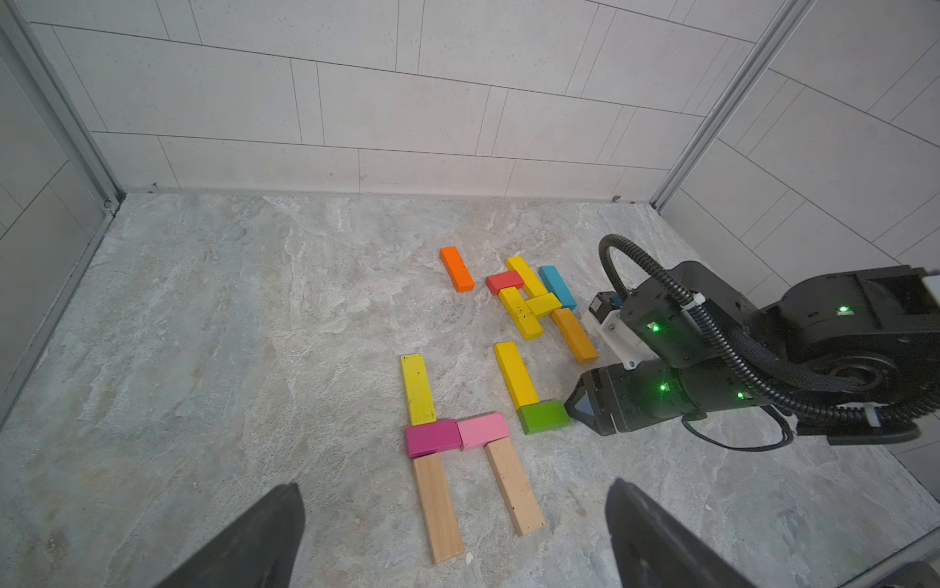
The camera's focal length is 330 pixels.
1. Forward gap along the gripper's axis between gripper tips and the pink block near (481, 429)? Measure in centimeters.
21.7 cm in the pointing direction.
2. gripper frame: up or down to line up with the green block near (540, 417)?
For pointing at the green block near (540, 417), the required vertical shift in gripper coordinates is down.
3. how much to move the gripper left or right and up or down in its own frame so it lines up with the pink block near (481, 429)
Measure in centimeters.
In the tool frame, pointing the fingers straight at the pink block near (481, 429) calls for a shift of 2.9 cm right and 20.1 cm down.
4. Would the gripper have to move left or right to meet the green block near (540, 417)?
right
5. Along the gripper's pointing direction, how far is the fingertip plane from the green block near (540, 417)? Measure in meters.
0.240 m along the approach axis.
